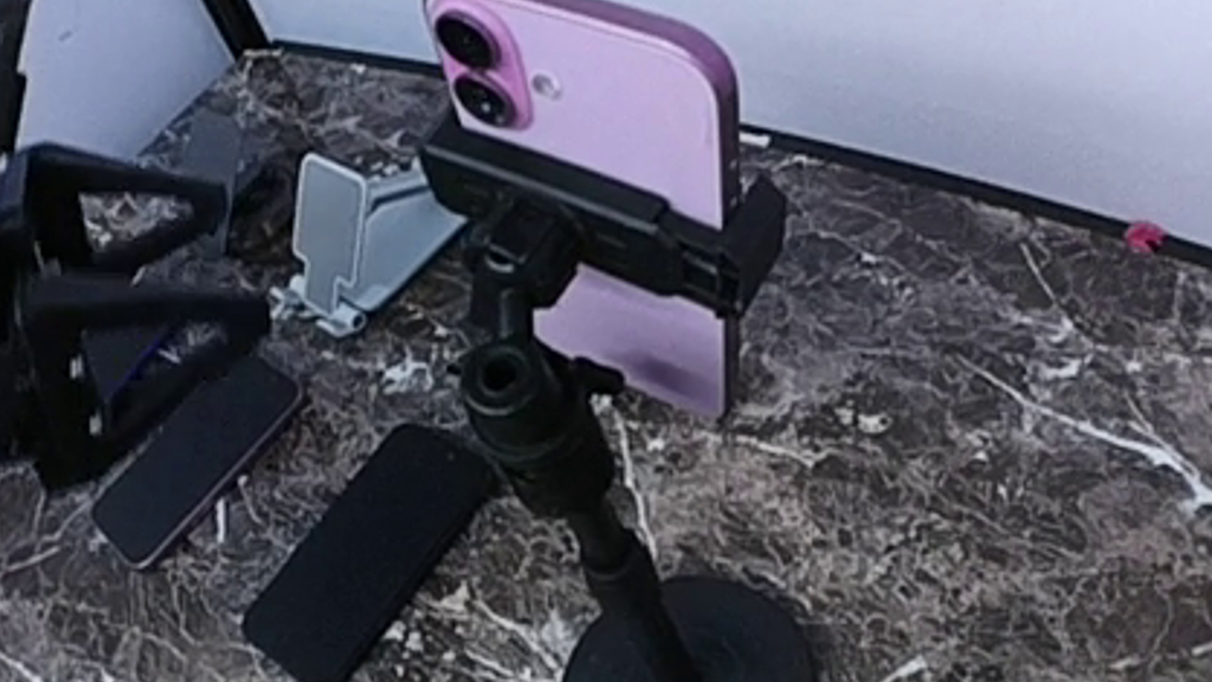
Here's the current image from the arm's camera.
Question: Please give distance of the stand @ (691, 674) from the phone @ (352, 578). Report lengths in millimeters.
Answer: 189

